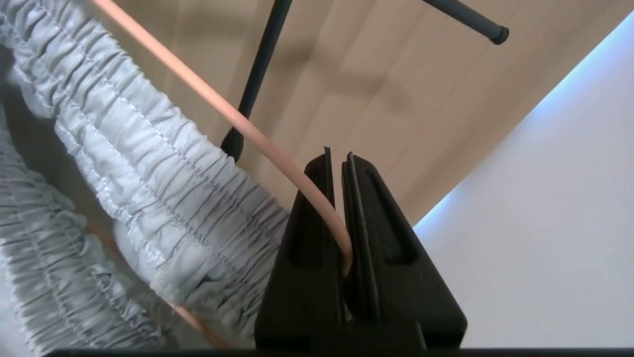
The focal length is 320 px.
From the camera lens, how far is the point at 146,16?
58.4 centimetres

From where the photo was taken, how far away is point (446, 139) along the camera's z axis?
886 millimetres

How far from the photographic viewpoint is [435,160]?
93.9 cm

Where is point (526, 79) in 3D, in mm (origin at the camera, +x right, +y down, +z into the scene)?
(509, -232, 766)

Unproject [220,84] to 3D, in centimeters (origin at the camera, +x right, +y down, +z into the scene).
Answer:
(-20.6, -20.3, 71.2)

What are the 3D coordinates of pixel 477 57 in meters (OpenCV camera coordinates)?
(0.371, -0.271, 0.726)

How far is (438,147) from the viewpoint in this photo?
90.6 centimetres

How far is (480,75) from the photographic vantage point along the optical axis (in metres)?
0.757

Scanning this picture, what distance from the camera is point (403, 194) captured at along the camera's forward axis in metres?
1.046

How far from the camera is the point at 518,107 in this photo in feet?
2.681

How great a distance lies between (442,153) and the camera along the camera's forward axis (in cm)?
92.1

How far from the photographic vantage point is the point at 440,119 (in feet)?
2.760
